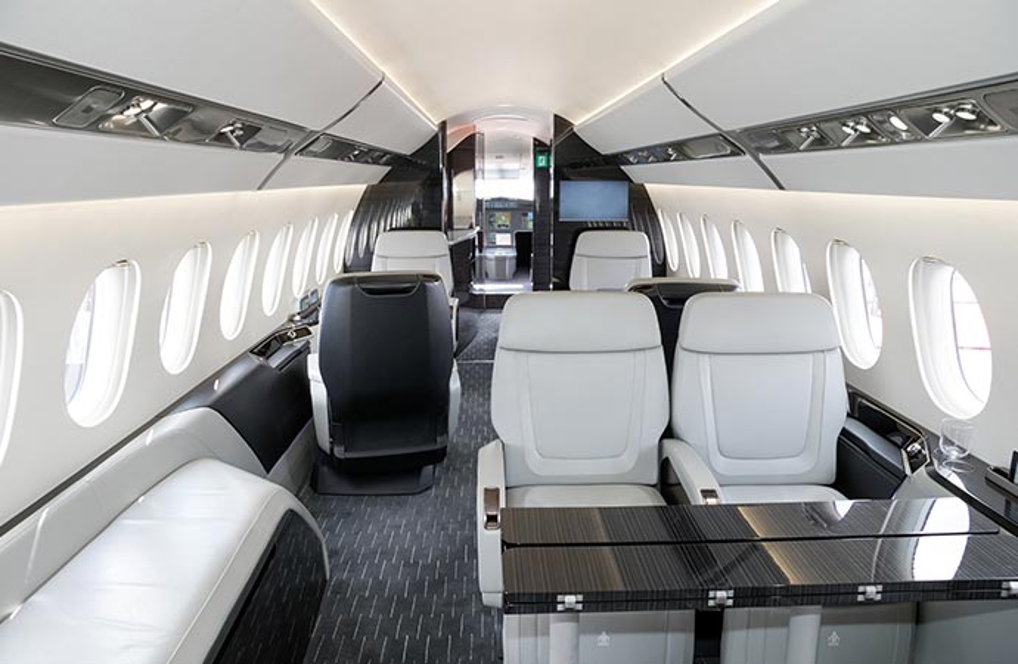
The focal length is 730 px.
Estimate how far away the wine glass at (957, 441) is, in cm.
284.8
